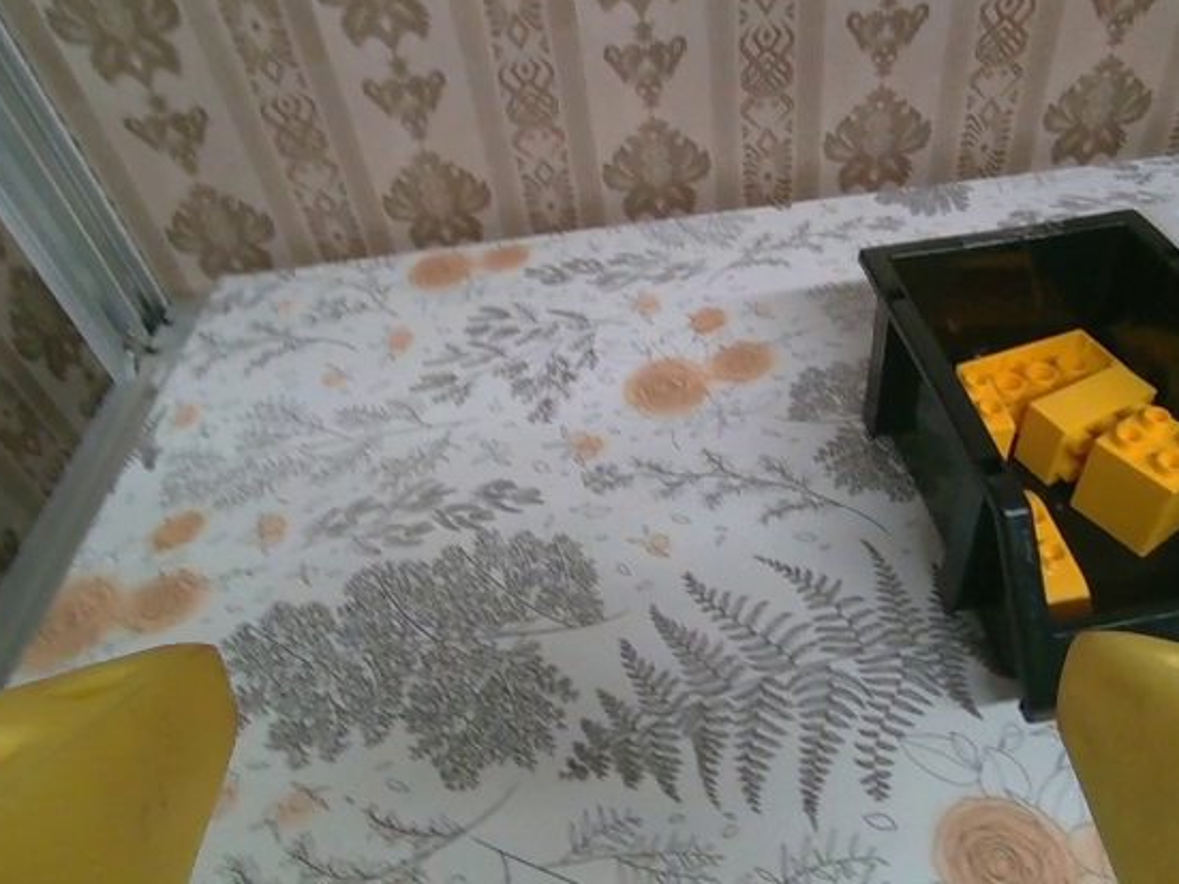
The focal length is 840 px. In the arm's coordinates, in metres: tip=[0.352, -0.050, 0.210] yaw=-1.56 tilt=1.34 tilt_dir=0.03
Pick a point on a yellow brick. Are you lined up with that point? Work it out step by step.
Yellow brick: pixel (1150, 471)
Spot straight below the gripper: below the picture
Error right in the picture ≈ 0.170 m
Error up in the picture ≈ 0.155 m
Picture right, in the arm's axes = (cos(yaw), sin(yaw)) = (cos(-1.56), sin(-1.56)) = (0.011, -1.000)
Picture up, in the arm's axes = (-sin(yaw), cos(yaw)) = (1.000, 0.011)
Move = error right × picture right + error up × picture up = 0.170 × (0.011, -1.000) + 0.155 × (1.000, 0.011) = (0.157, -0.168) m
Goal = tip + move = (0.352, -0.050) + (0.157, -0.168) = (0.509, -0.218) m
Length of the move = √(0.157² + (-0.168)²) = 0.230 m
Lined up (within 0.02 m)? 0.230 ≥ 0.02, so no
